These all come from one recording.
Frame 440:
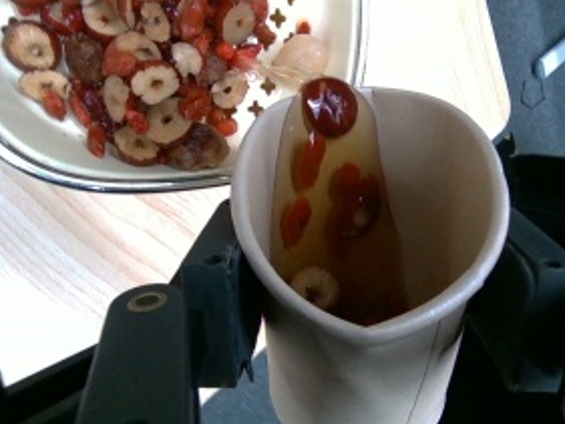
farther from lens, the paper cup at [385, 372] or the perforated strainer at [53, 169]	the perforated strainer
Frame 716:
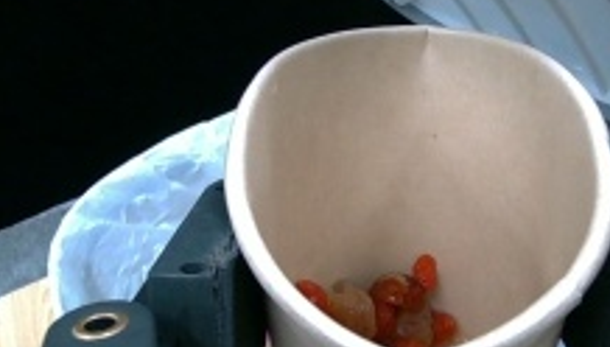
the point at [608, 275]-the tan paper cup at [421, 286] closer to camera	the point at [608, 275]
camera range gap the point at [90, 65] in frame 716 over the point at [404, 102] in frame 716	1112 millimeters
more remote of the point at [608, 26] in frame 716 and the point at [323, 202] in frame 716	the point at [608, 26] in frame 716
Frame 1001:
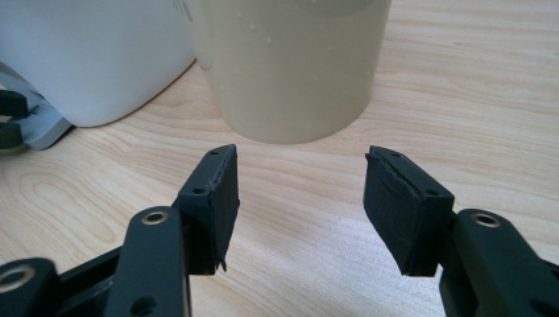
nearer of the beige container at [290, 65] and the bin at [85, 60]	the beige container
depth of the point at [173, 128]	246 millimeters
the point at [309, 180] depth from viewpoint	190 millimeters
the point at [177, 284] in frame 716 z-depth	74 millimeters
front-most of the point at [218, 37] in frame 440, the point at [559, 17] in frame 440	the point at [218, 37] in frame 440
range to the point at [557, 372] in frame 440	73 millimeters
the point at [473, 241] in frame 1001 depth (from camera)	61 millimeters
